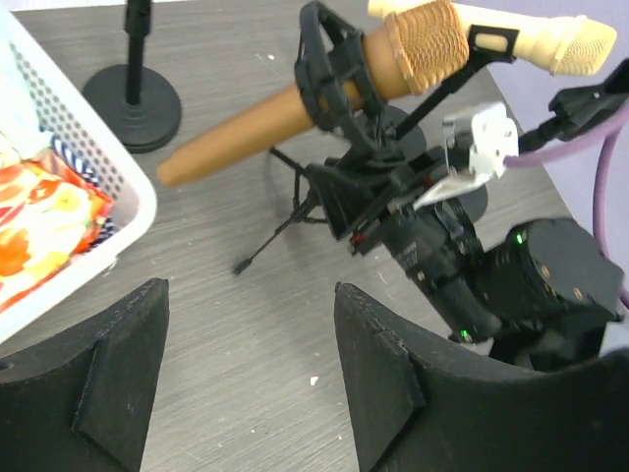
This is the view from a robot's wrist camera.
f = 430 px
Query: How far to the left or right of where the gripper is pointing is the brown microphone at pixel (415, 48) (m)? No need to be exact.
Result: Right 0.09 metres
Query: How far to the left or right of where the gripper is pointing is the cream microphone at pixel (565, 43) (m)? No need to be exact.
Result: Right 0.27 metres
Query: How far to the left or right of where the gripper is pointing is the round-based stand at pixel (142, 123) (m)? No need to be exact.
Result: Left 0.12 metres
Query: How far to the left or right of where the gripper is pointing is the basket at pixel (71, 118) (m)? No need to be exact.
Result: Left 0.16 metres
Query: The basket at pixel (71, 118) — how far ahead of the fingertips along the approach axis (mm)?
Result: 236 millimetres
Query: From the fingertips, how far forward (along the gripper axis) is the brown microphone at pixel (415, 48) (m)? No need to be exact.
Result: 0.15 metres
